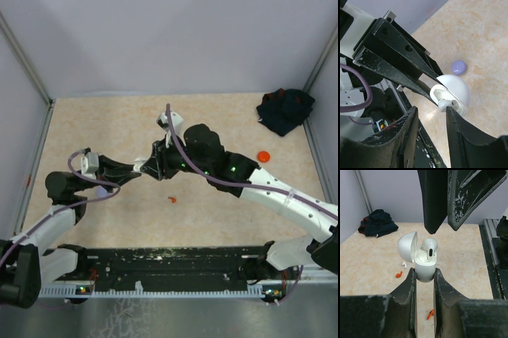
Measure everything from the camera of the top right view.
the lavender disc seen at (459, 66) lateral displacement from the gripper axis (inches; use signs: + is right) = +3.0
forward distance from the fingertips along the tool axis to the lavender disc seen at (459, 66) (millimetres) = 274
